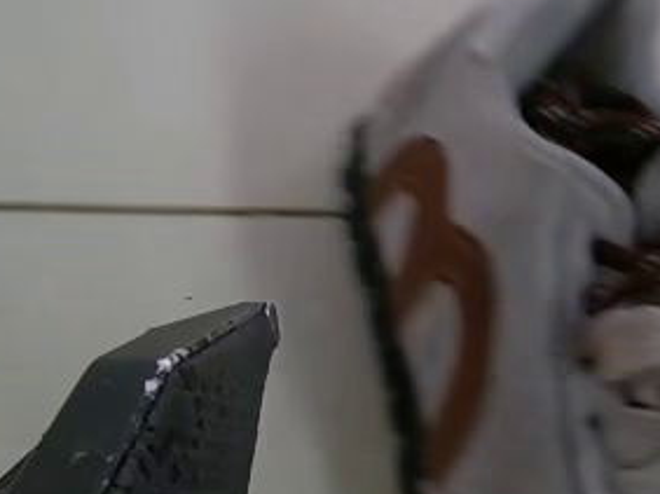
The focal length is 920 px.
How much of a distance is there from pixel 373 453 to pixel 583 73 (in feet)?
0.283

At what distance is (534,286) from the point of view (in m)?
0.160

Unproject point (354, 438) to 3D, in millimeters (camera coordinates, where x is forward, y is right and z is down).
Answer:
(183, 5, 37)

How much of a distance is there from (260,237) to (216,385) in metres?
0.115

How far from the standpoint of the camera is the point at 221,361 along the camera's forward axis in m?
0.089

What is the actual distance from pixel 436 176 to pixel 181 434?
10.9 centimetres

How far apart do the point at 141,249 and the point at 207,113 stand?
0.132ft

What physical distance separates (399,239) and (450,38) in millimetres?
43

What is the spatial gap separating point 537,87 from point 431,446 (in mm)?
72

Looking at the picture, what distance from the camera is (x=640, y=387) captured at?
15.5 centimetres

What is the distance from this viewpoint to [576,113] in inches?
6.80

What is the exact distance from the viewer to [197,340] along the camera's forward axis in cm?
8.6

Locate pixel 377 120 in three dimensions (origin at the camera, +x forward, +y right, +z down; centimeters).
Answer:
(20.3, 1.1, -2.8)

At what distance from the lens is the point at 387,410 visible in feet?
0.622

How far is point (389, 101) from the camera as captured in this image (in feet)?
0.661

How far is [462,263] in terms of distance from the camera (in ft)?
0.561

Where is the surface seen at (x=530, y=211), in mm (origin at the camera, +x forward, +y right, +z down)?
(161, 36, -6)

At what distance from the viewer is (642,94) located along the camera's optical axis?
0.177 meters
